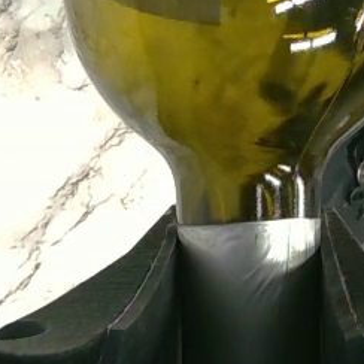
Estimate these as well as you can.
> How far from the camera would you say the dark green wine bottle @ [234, 5] is?
A: 0.097 meters
B: 0.178 meters
A
> The point at [154, 308] to the dark green wine bottle @ [234, 5], how far?
A: 0.034 meters
B: 0.050 meters
B
> In this picture, how far from the camera is the point at [154, 308]?
A: 0.125 meters
B: 0.042 meters
C: 0.060 meters
D: 0.087 meters
D
> From the camera, how far is the point at [117, 244]?
A: 0.082 meters
B: 0.175 meters
C: 0.038 meters
D: 0.375 meters
D
> Given 0.16 meters, is the point at [218, 111] nearer the camera than that?
A: Yes
B: No
A
> how far the point at [151, 245] from the point at [276, 74]
A: 0.024 meters
B: 0.123 meters
C: 0.041 meters
D: 0.071 meters
C
